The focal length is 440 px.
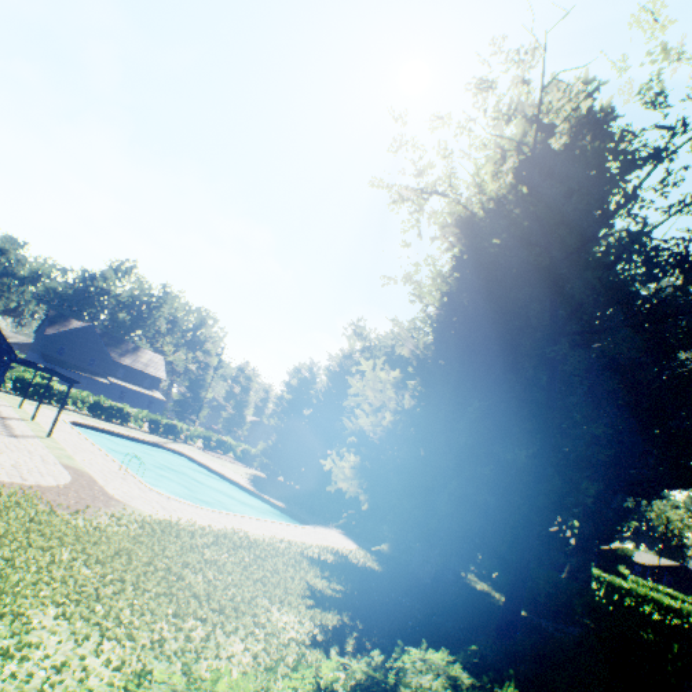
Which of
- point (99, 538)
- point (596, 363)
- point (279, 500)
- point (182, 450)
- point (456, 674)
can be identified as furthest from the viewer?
point (182, 450)

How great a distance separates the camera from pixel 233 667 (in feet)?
23.3

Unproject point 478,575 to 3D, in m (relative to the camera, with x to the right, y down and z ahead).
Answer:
(8.09, 14.28, 26.98)

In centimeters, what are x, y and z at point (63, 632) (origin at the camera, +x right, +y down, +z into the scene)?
(-442, 450, 630)

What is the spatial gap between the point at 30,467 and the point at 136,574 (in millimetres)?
8882

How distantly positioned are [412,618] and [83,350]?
7371 centimetres

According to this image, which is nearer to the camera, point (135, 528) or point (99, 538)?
point (99, 538)

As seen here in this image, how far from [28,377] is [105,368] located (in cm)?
4000

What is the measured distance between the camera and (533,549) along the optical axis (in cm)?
1595

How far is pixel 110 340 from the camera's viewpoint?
7678 cm

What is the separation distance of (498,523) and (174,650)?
12.7 meters

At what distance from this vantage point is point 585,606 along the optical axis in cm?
2407

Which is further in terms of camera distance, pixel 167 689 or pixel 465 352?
pixel 465 352

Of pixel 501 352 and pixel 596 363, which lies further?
pixel 596 363

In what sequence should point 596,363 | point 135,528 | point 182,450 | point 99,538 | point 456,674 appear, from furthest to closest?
point 182,450 → point 596,363 → point 135,528 → point 99,538 → point 456,674

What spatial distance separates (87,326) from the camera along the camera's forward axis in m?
70.4

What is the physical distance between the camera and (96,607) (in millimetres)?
7280

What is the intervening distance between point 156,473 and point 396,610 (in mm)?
28656

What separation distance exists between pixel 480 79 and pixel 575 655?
16130mm

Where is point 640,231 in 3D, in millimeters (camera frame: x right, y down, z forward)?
(8131, -3104, 13153)

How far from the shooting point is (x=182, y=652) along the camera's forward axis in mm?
6891

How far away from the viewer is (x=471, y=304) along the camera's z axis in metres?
19.4

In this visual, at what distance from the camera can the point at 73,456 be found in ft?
62.9
